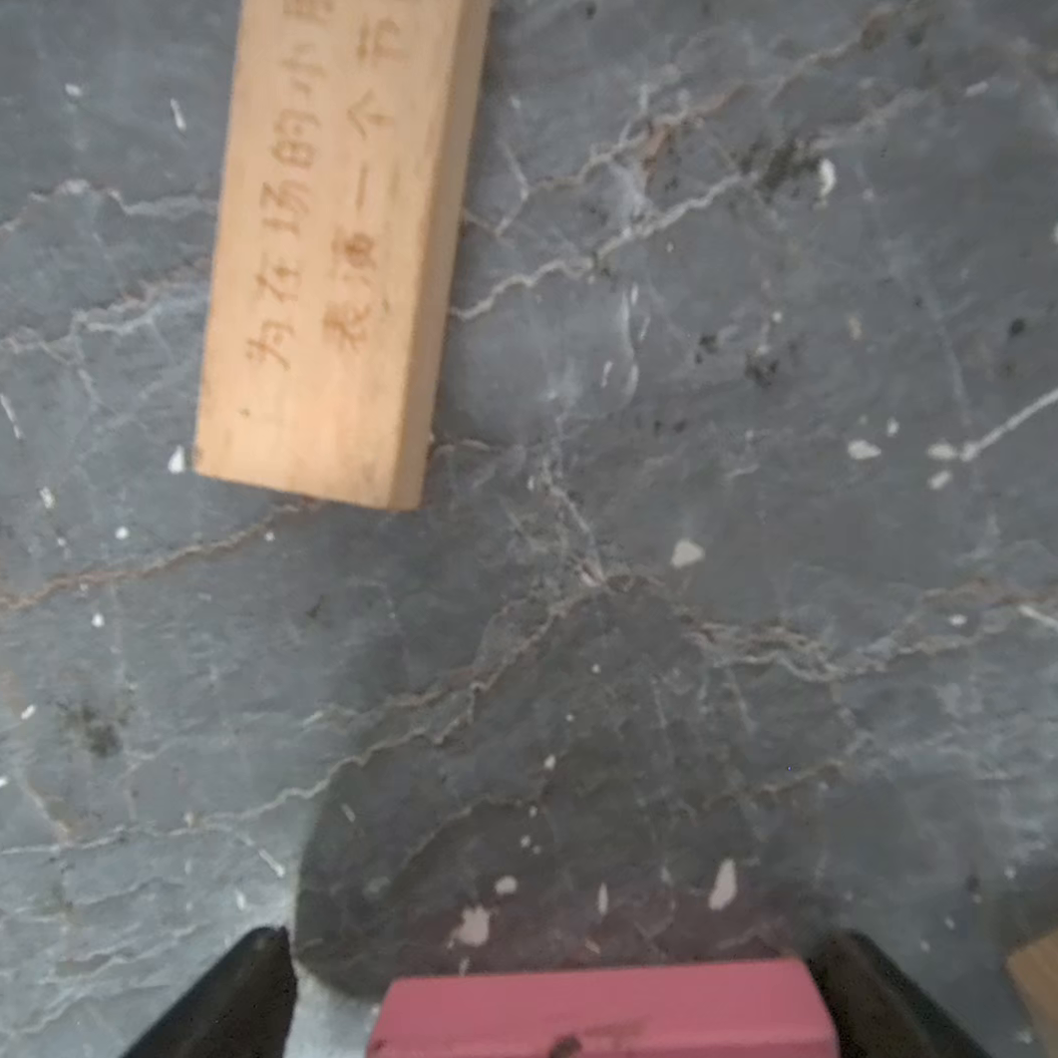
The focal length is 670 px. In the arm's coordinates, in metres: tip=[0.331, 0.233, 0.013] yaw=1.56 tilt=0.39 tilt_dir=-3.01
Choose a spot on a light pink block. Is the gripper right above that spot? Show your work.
Light pink block: at (602, 1057)
Spot straight below the gripper: (570, 962)
Offset right in the image: about 0.005 m
Offset up in the image: about 0.000 m
Image right, in the arm's axes = (cos(yaw), sin(yaw)) = (cos(1.56), sin(1.56)) = (0.011, 1.000)
Image up, in the arm's axes = (-sin(yaw), cos(yaw)) = (-1.000, 0.011)
Move = offset right * image right + offset up * image up = 0.005 * (0.011, 1.000) + 0.000 * (-1.000, 0.011) = (0.000, 0.005) m
New position = tip + move = (0.331, 0.233) + (0.000, 0.005) = (0.331, 0.238) m
Distance to move = sqrt(0.000^2 + 0.005^2) = 0.005 m
Lined up (within 0.02 m)? 0.005 < 0.02, so yes
